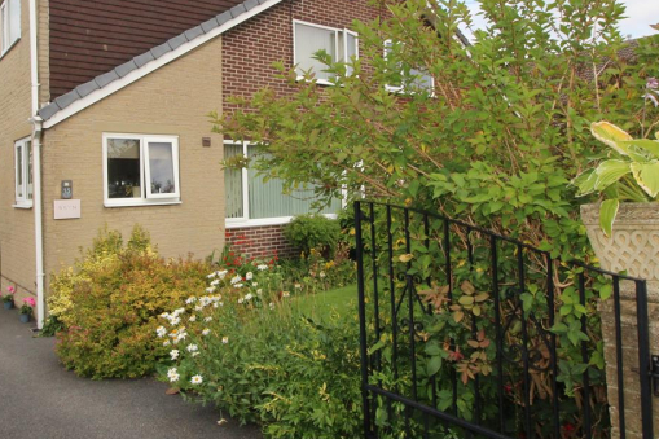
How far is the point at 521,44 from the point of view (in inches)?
128

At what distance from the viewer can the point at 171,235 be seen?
880 cm

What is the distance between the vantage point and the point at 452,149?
3.22 m

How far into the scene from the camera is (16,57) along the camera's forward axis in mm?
8886

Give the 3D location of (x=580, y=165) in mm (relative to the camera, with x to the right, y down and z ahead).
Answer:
(1258, -286, 3033)

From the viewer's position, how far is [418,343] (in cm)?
364

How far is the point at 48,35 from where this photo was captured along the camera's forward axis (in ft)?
26.3

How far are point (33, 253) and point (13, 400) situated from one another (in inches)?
146

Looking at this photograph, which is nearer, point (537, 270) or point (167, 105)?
point (537, 270)

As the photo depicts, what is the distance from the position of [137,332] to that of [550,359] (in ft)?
13.8

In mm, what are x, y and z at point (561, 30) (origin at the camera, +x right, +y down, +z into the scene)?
(1369, -1136, 3494)

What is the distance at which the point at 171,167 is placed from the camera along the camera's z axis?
29.1ft

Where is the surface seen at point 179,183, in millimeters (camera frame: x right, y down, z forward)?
(-2382, -582, 8857)

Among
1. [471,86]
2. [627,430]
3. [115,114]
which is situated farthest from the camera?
[115,114]

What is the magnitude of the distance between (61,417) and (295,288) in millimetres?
2820

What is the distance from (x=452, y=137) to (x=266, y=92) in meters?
1.35

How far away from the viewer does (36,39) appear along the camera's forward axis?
803cm

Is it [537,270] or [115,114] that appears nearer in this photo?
[537,270]

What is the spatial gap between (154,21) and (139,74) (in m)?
1.58

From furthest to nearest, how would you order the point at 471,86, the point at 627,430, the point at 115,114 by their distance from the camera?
the point at 115,114 → the point at 471,86 → the point at 627,430

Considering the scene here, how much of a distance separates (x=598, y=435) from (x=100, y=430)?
3.49 m

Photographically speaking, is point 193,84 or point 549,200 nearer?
point 549,200

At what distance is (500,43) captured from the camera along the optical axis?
3.19 meters
